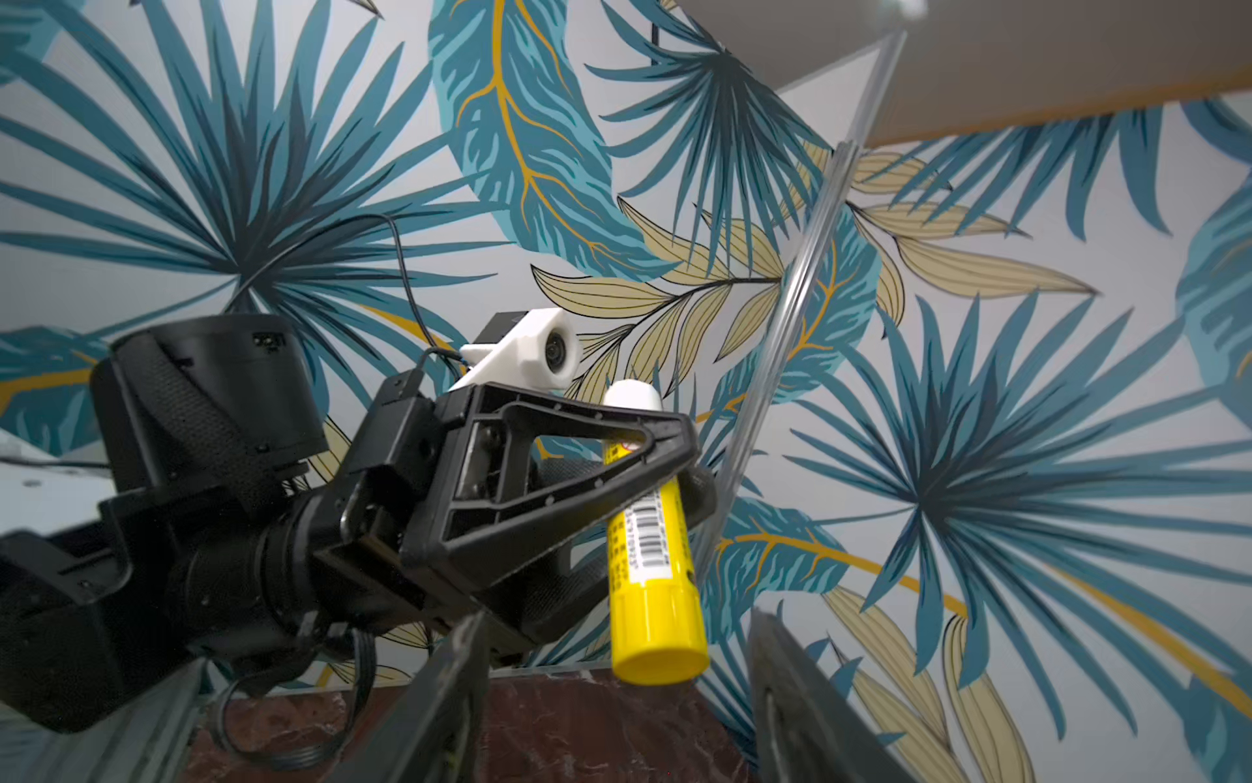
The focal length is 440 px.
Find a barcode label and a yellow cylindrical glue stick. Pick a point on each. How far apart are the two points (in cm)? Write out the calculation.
Barcode label: pixel (645, 517), depth ≈ 12.8 cm
Yellow cylindrical glue stick: pixel (654, 599), depth ≈ 11.2 cm
Gap in the image plane ≈ 1.5 cm
Depth gap = 12.8 - 11.2 = 1.6 cm
Distance = √(gap in the image plane² + depth gap²) = √(1.5² + 1.6²) = 2.2 cm
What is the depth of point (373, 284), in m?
0.521
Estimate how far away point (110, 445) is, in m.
0.168
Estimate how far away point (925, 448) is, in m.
0.592
